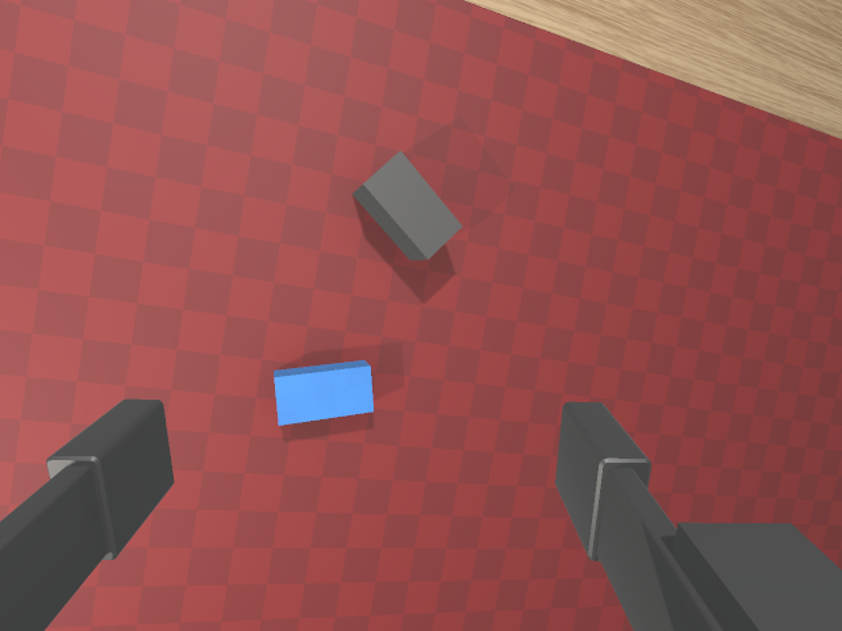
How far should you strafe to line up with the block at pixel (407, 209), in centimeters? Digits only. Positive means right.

+0.5

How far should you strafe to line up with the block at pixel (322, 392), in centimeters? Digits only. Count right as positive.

-5.9

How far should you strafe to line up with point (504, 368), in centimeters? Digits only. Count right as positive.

+9.1

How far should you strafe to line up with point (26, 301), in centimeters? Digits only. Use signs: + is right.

-25.2

